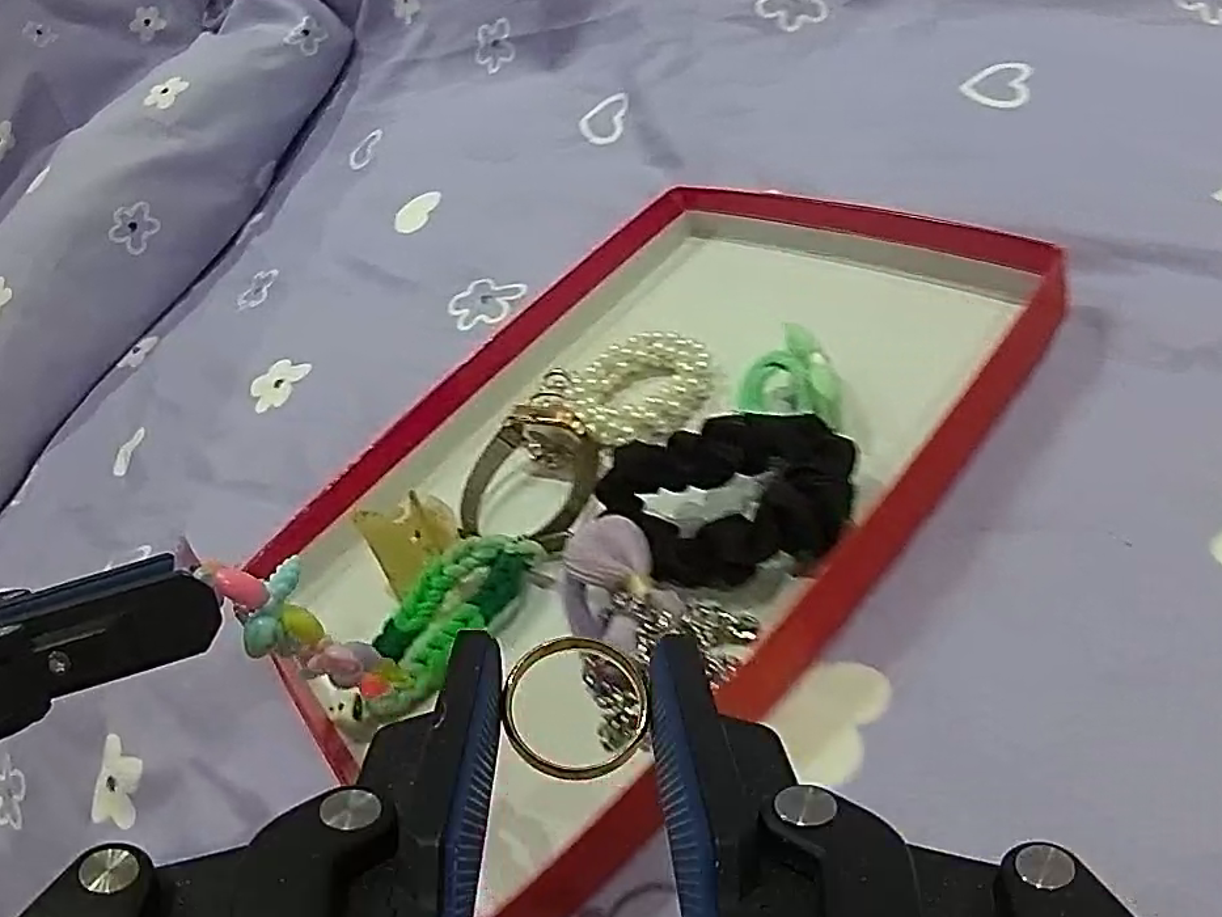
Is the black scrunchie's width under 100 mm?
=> yep
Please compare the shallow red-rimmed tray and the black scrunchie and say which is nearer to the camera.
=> the black scrunchie
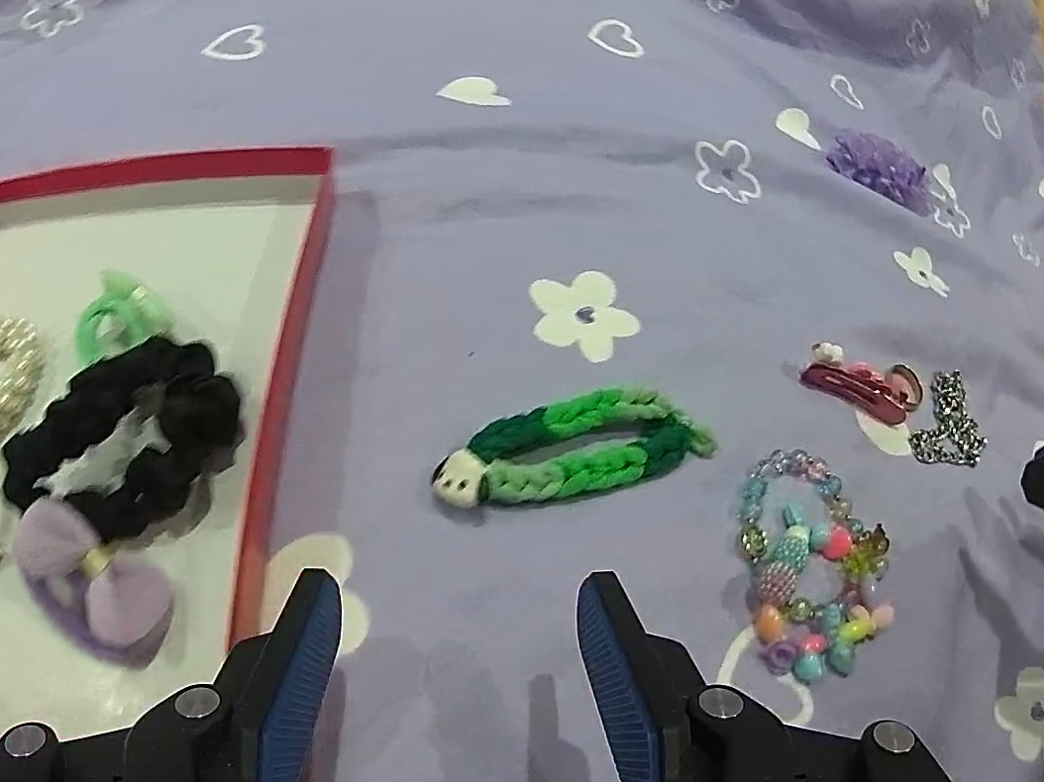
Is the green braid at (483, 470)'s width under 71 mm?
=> yep
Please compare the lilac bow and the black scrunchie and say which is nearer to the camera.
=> the lilac bow
